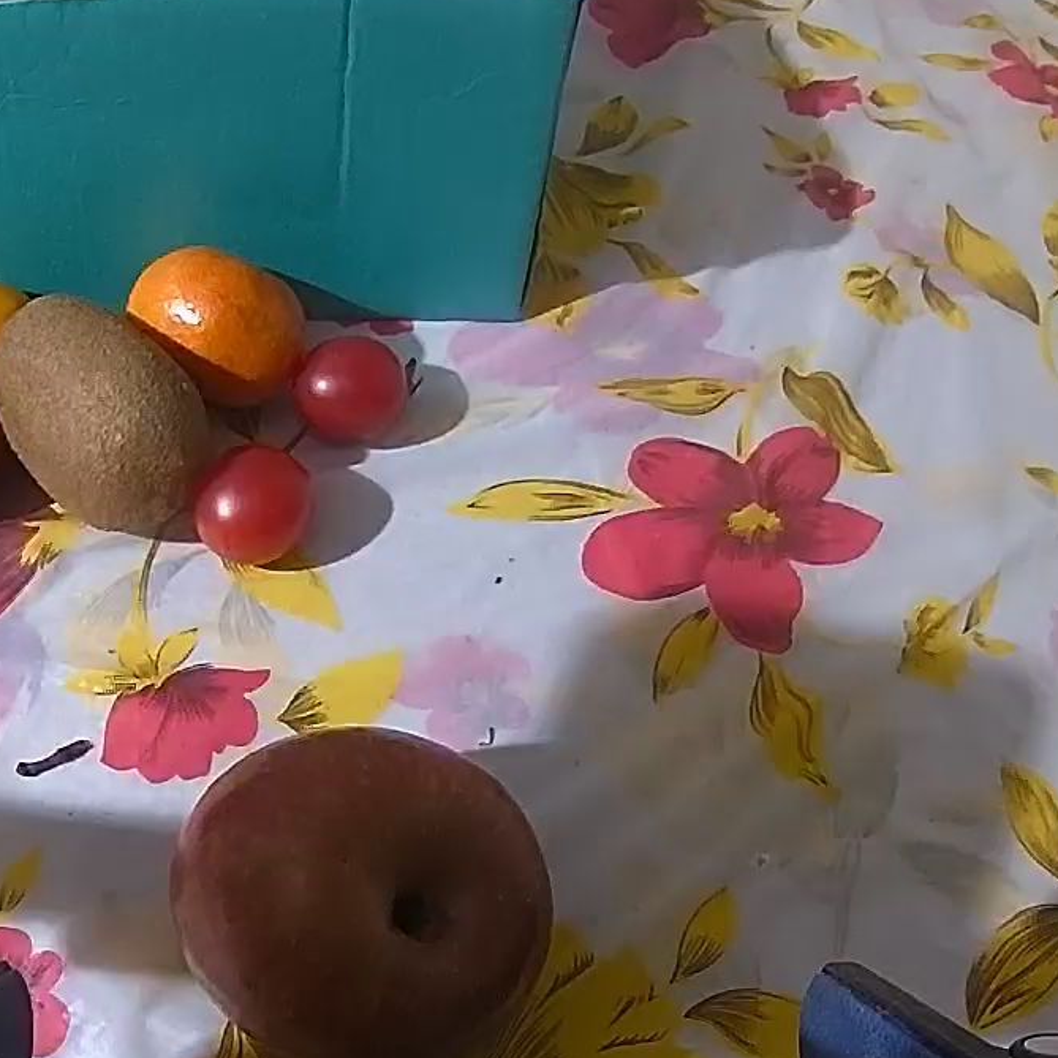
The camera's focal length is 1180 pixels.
Q: Scanning this photo from bottom to top, which do you reach first, the mandarin at column 233, row 320 or the brown fruit at column 356, row 883? Return JSON.
A: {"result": "the brown fruit"}
Q: If the photo is cropped starting at the upper edge, would the brown fruit at column 356, row 883 be removed before the mandarin at column 233, row 320? Return JSON.
A: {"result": "no"}
